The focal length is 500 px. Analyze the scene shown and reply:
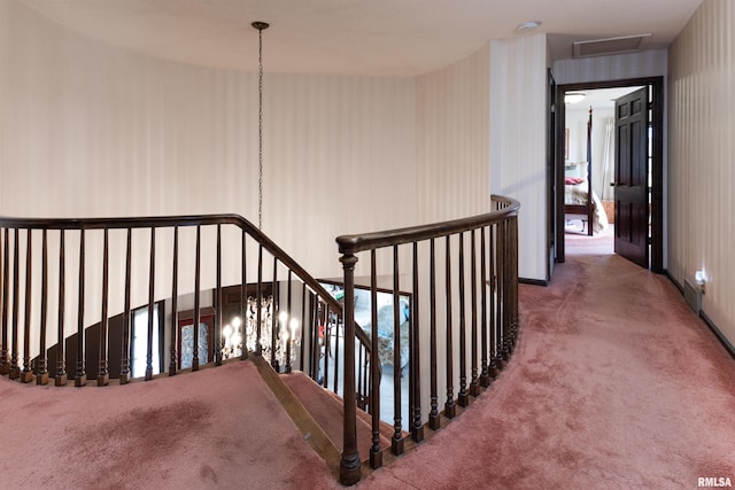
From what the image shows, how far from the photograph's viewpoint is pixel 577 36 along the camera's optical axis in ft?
14.9

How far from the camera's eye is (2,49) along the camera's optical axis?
3.59m

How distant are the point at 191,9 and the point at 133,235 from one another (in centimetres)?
241

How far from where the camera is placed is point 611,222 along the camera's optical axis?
10969 mm

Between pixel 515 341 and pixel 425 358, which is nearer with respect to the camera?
pixel 515 341

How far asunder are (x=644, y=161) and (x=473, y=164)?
1848 mm

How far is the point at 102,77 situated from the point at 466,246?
4.12 meters

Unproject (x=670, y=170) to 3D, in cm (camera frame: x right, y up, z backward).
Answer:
(308, 76, -507)

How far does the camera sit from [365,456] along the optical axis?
7.30ft

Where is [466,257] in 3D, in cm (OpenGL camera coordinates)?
(113, -14, -568)

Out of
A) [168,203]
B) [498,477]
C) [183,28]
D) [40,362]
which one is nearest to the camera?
[498,477]

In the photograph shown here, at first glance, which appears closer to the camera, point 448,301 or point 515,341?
point 448,301

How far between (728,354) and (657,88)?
11.0 ft

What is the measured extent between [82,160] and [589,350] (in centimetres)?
449

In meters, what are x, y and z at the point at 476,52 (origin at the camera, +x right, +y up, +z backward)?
(1.10, 1.95, -5.04)

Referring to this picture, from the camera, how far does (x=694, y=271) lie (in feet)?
13.0

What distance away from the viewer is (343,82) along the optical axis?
6.39m

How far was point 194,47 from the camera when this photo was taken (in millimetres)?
4953

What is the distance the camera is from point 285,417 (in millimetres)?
2254

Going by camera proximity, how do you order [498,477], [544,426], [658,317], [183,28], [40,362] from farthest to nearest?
[183,28], [658,317], [40,362], [544,426], [498,477]

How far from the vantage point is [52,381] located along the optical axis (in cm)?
272

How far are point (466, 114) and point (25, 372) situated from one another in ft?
14.7

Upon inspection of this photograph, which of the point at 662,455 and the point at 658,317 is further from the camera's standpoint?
the point at 658,317
